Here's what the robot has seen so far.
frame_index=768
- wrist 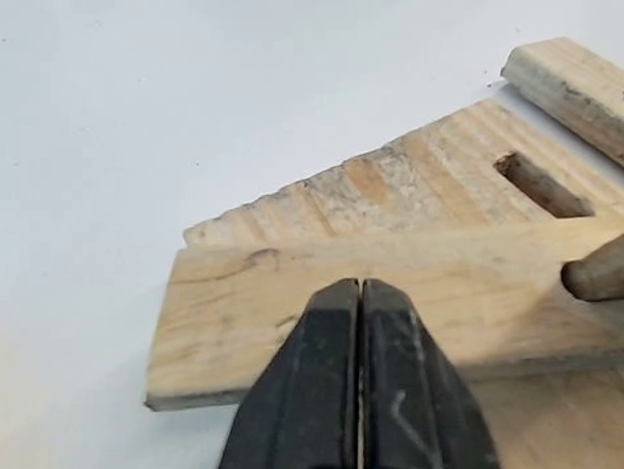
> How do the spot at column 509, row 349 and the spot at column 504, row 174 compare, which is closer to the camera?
the spot at column 509, row 349
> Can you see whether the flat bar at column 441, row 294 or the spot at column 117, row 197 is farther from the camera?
the spot at column 117, row 197
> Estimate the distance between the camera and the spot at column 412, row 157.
about 0.152 m
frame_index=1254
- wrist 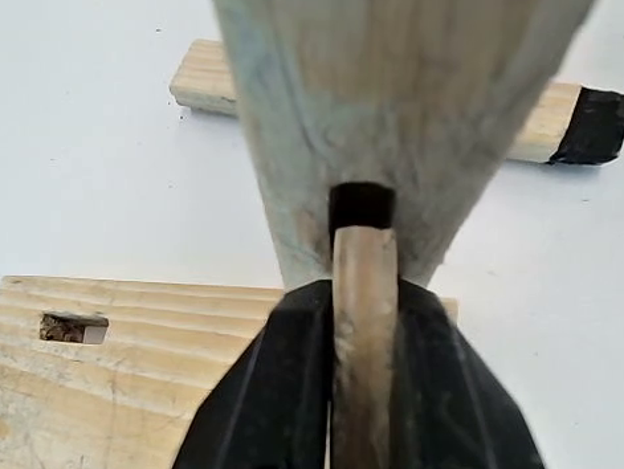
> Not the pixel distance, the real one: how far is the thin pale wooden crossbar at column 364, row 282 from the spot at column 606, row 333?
about 0.155 m
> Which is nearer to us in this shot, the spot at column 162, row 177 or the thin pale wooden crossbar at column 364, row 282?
the thin pale wooden crossbar at column 364, row 282
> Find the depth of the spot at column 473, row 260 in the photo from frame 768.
about 0.105 m
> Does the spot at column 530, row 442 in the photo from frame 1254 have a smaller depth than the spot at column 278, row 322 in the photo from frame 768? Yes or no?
yes
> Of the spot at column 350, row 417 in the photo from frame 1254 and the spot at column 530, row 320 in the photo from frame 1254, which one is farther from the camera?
the spot at column 530, row 320 in the photo from frame 1254
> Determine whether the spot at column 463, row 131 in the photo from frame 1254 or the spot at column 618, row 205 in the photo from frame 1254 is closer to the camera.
the spot at column 463, row 131 in the photo from frame 1254
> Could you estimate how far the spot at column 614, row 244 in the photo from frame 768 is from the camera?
about 0.091 m
